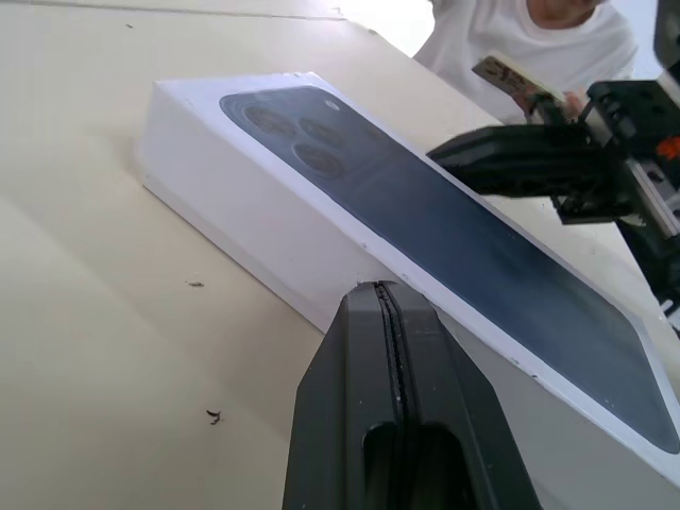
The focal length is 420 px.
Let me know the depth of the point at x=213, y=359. 11 cm
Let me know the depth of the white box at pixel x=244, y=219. 12 cm
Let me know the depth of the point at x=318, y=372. 7 cm
